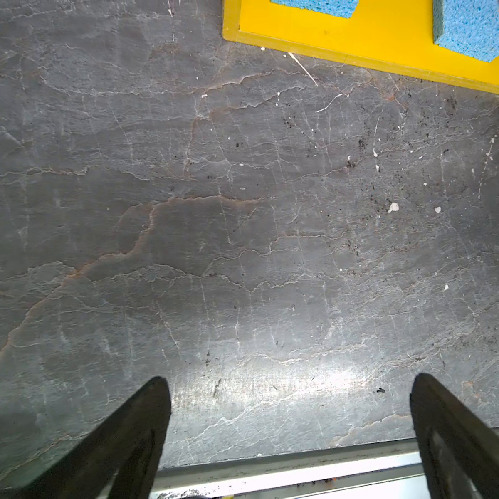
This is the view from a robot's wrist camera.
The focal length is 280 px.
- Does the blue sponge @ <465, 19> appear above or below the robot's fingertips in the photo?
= Above.
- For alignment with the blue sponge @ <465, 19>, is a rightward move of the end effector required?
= Yes.
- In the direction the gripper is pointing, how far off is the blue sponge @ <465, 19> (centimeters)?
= 28
